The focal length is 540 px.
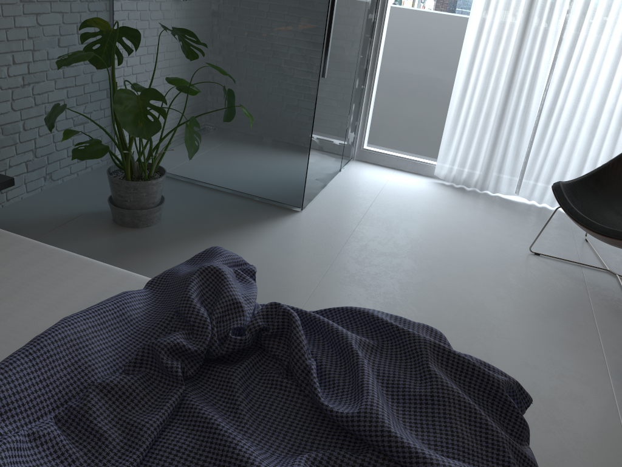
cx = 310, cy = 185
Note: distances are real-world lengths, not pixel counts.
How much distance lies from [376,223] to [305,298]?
0.99 metres

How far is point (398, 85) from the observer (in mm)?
4141

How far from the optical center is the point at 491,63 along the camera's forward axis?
372 centimetres

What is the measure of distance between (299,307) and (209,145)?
1422mm

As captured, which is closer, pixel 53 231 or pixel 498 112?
pixel 53 231

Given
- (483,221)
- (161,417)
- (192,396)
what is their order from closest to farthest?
(161,417)
(192,396)
(483,221)

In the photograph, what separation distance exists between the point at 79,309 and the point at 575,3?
3420 mm

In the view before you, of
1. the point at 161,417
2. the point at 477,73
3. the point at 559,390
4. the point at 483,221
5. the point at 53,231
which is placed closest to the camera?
the point at 161,417

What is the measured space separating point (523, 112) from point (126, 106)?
272 centimetres

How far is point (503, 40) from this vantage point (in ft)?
12.1

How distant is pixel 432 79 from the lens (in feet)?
13.3

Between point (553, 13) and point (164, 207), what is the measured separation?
2793 millimetres

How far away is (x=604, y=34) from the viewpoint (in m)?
3.49

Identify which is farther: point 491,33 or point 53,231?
point 491,33

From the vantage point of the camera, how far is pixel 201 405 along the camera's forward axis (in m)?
1.10

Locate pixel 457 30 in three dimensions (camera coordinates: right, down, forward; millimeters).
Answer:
(1055, -1117, 3874)

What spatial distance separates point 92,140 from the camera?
9.12ft

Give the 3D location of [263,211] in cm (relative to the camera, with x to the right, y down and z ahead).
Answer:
(-29, 16, 327)

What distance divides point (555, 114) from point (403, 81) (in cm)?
111

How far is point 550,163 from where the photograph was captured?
3835 millimetres

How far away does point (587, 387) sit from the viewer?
2.13 m

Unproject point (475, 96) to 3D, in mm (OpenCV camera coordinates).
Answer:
(1187, -644, 3877)

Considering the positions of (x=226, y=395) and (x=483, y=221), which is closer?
(x=226, y=395)
